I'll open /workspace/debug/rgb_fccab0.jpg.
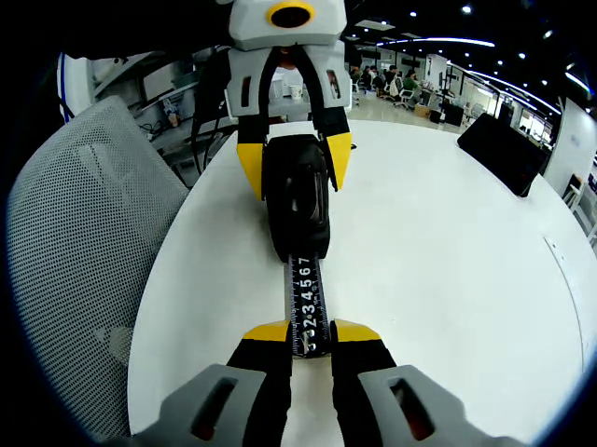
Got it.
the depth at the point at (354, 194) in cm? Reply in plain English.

22.1 cm from the camera.

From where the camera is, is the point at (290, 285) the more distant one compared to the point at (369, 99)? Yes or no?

no

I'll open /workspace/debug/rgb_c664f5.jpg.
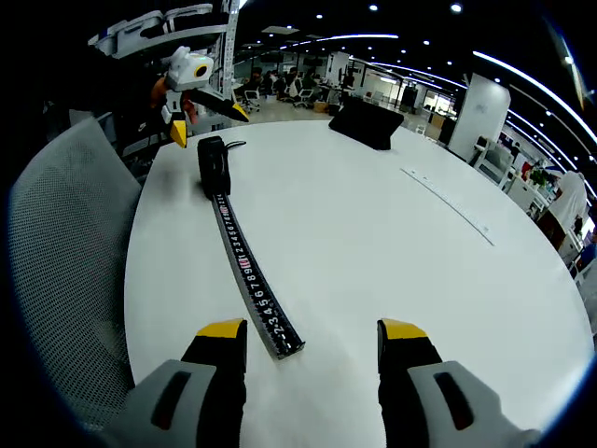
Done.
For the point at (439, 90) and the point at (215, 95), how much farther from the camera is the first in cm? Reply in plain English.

Something like 360.9 cm.

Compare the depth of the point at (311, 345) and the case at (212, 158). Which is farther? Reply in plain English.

The case at (212, 158).

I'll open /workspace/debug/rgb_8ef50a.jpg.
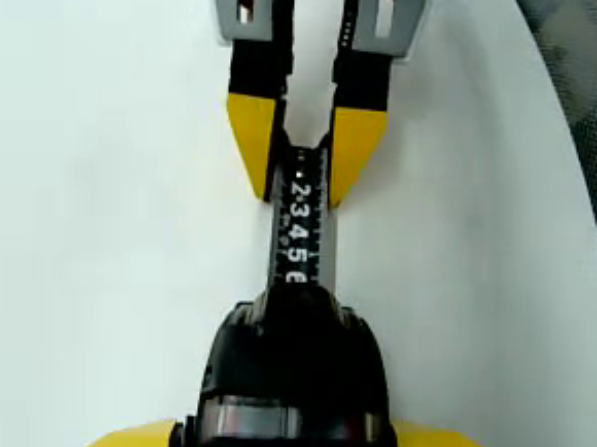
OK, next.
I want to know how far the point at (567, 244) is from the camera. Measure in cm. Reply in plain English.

19.7 cm or so.

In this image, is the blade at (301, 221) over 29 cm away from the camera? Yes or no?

no

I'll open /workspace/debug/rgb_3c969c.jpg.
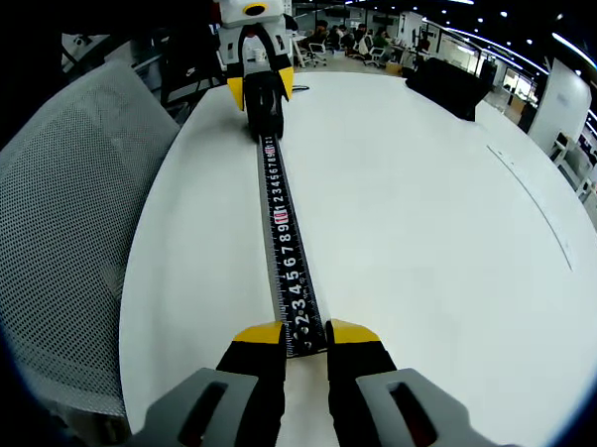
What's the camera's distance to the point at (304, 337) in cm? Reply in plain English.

I'd estimate 11.1 cm.

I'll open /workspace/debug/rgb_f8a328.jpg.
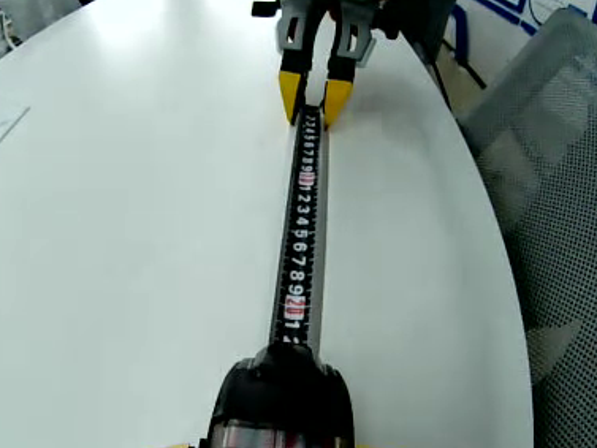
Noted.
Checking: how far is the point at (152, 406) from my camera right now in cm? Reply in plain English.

I'd say 14.9 cm.

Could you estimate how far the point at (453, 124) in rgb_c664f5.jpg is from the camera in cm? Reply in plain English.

359.1 cm from the camera.

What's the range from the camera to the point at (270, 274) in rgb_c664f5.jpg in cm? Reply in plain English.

20.2 cm from the camera.

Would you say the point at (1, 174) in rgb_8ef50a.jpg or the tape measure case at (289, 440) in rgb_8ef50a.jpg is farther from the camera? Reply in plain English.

The point at (1, 174) in rgb_8ef50a.jpg sits farther back.

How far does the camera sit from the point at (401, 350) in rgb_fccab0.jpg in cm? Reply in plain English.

The depth is 10.5 cm.

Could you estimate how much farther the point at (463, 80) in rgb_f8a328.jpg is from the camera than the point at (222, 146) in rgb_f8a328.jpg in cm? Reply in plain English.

By about 175.3 cm.

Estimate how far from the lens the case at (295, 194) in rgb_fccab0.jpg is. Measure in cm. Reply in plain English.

I'd say 12.4 cm.

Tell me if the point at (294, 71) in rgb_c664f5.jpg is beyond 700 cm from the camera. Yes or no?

no

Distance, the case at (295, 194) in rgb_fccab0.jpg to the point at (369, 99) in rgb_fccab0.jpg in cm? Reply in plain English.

530.6 cm or so.

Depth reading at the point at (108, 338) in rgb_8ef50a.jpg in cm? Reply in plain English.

Its depth is about 17.1 cm.

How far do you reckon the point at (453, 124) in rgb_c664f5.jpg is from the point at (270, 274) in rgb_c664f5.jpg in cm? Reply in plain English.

Roughly 591.7 cm.

